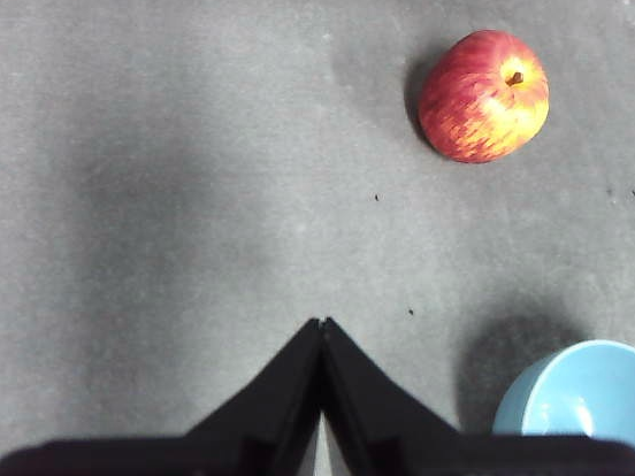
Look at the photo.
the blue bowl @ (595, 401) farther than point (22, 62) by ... 42 millimetres
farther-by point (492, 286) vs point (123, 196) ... 58 millimetres
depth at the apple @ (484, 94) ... 290 millimetres
